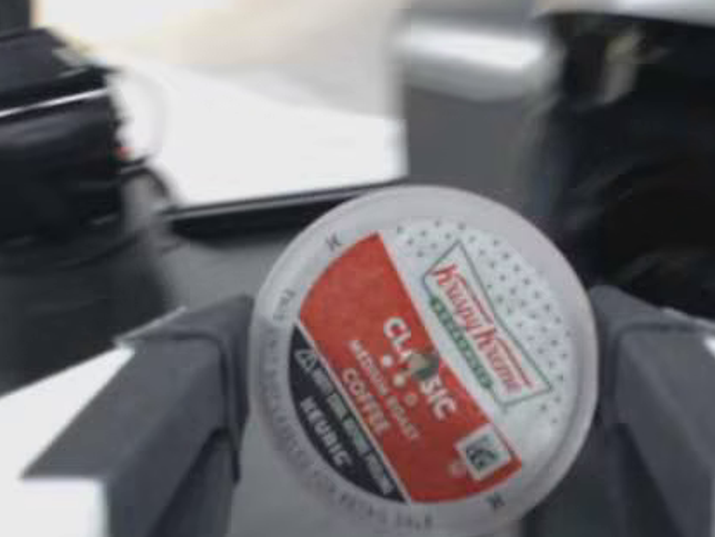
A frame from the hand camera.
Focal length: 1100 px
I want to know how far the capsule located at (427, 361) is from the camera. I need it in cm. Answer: It's 11.7 cm away.
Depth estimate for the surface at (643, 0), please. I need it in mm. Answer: Depth: 256 mm.
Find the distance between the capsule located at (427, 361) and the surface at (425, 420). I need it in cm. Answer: It comes to 0.6 cm.
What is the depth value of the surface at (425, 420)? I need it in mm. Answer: Estimated at 117 mm.
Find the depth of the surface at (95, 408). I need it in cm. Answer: It's about 8.5 cm away.
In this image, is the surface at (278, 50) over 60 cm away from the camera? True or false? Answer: true
